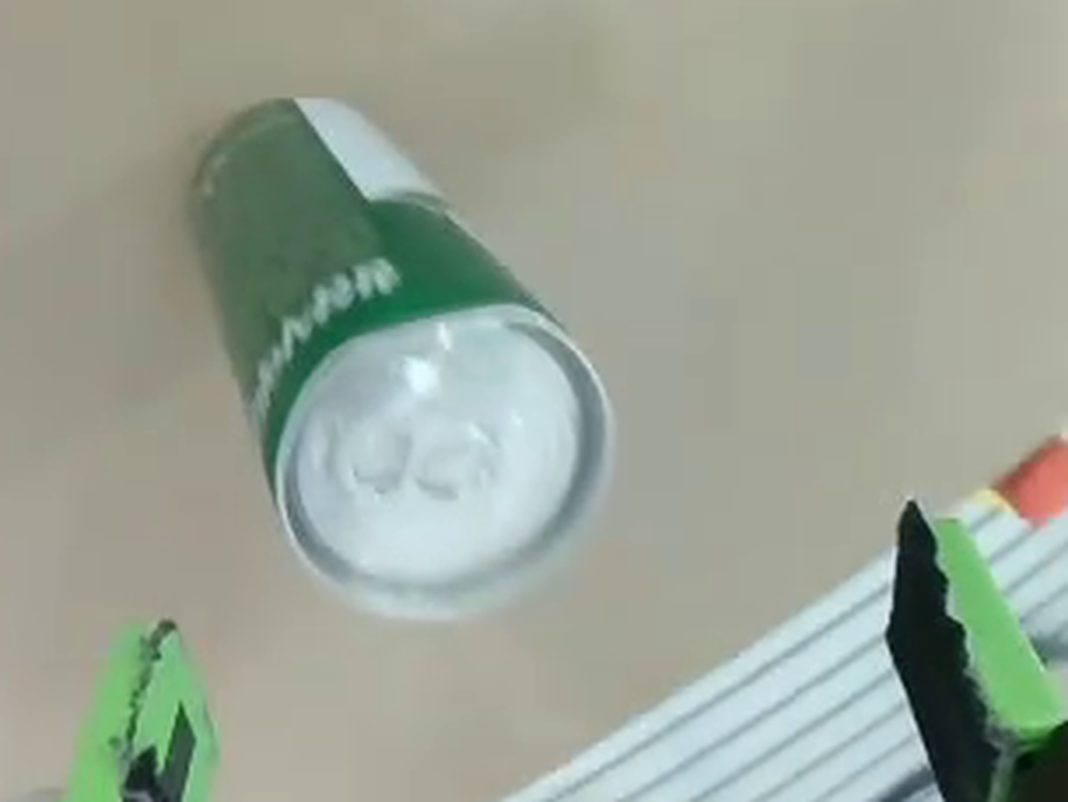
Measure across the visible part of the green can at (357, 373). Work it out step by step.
Real size ≈ 4.7 cm
Opposite edges: (264, 459), (490, 254)
Size in pixels = sqrt((490 - 264)^2 + (459 - 254)^2) = 305 px
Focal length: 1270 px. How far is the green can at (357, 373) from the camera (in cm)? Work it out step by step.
Depth = focal length * real size / size in pixels = 1270 * 4.7 / 305 = 19.6 cm
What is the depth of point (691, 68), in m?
0.32
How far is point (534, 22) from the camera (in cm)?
30.5
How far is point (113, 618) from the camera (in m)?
0.33
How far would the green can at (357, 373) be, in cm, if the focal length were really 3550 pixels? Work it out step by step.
Depth = focal length * real size / size in pixels = 3550 * 4.7 / 305 = 54.7 cm
